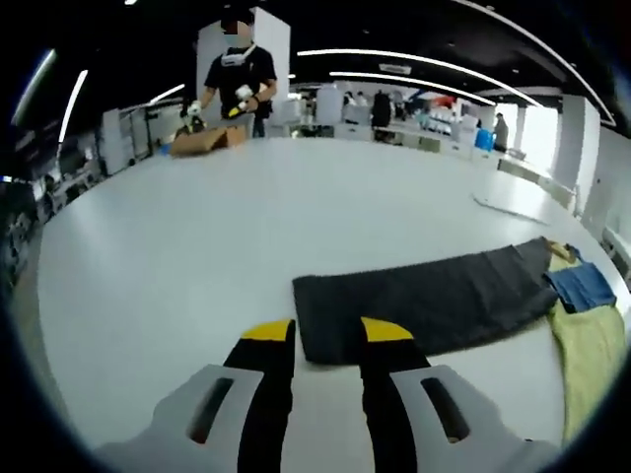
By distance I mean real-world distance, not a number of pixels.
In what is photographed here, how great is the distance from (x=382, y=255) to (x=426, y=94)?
6.548 meters

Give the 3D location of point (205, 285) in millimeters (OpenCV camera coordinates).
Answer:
(-121, 54, 185)

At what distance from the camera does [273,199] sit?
35.7 centimetres

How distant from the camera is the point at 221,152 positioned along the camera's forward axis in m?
0.802

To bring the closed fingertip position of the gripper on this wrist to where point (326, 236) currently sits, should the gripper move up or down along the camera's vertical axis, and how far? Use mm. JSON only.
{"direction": "up", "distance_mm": 45}

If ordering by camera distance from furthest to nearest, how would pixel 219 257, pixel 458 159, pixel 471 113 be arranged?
pixel 471 113, pixel 458 159, pixel 219 257

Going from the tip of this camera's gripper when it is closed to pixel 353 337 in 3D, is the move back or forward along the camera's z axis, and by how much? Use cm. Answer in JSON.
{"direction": "forward", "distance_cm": 2.0}

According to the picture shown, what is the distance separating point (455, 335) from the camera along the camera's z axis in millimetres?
136

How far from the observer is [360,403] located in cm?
10.0

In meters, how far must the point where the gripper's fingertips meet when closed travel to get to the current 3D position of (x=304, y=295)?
0.059

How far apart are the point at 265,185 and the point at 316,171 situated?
13.9cm

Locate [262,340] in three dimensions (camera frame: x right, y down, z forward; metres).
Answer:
(-0.029, 0.051, 0.087)

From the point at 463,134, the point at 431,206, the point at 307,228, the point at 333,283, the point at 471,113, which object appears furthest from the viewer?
the point at 471,113

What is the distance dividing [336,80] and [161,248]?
6733mm

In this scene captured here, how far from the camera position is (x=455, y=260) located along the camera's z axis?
215mm

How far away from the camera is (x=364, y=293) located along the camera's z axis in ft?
0.603

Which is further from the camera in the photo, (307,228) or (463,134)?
(463,134)

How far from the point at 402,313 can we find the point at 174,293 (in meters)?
0.224

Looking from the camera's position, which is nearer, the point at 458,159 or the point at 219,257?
the point at 219,257

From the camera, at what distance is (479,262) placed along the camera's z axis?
0.208 meters

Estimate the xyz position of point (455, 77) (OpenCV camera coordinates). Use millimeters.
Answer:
(3683, -4380, 3805)

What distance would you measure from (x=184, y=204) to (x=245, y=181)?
14.7cm

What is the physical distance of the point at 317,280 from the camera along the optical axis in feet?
0.648

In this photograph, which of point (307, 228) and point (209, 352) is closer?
point (209, 352)

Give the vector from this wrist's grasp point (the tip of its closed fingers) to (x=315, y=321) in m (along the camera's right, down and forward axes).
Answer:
(-0.004, 0.021, 0.033)

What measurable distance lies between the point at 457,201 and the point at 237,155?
2.440 feet

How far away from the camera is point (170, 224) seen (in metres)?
0.286
